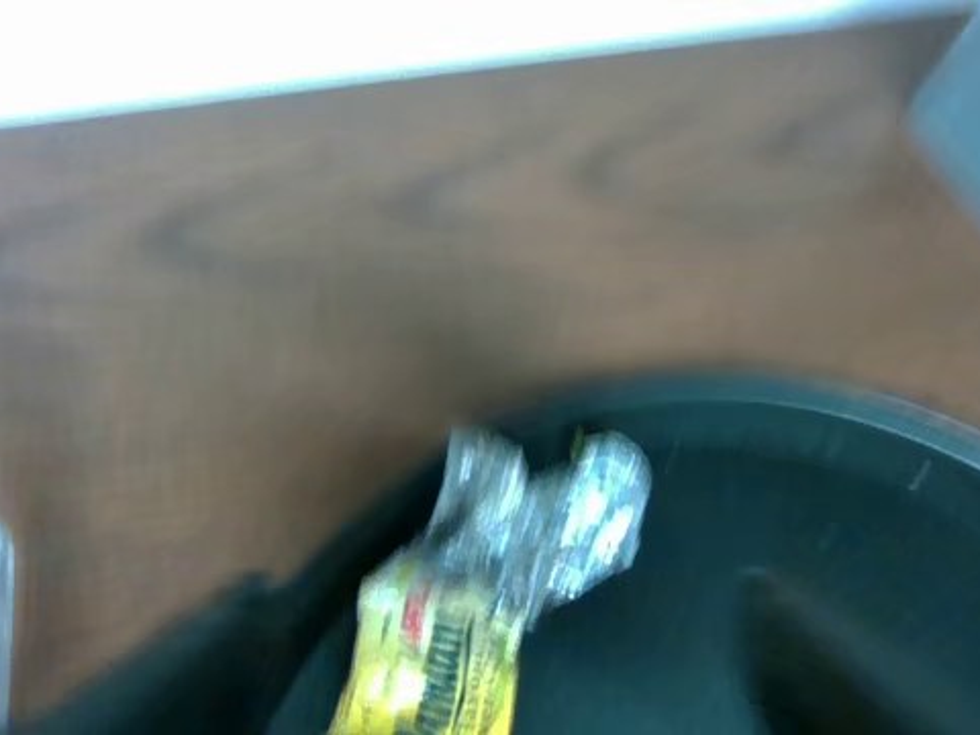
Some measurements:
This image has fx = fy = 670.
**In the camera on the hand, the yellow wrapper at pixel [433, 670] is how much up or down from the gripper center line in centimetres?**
down 8.5 centimeters

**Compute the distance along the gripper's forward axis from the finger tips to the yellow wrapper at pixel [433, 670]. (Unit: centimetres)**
about 5.8 centimeters

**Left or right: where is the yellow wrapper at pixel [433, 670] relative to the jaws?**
left

